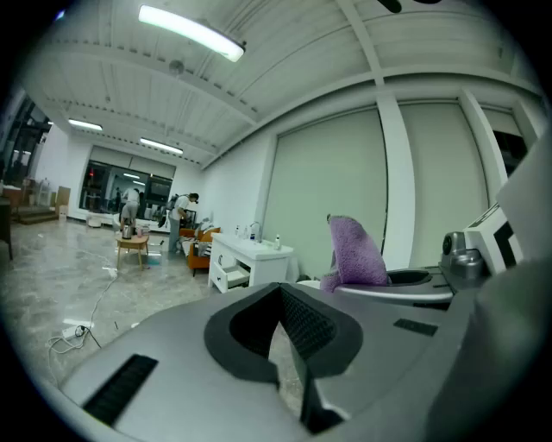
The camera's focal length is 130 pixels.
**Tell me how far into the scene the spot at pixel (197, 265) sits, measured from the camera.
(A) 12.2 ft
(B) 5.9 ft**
(B)

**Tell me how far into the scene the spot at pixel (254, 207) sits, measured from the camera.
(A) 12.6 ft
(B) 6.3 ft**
(B)

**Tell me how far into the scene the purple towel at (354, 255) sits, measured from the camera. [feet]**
0.4 ft

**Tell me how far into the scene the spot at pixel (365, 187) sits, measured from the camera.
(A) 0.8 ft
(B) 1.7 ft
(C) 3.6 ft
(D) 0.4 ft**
(C)

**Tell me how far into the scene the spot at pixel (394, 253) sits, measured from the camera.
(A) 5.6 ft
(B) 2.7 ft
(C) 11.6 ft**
(B)

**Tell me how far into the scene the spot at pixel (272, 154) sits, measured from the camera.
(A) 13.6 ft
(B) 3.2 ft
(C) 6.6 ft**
(C)

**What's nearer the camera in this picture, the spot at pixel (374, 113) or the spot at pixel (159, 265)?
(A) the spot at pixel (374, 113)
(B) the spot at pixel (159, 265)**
(A)

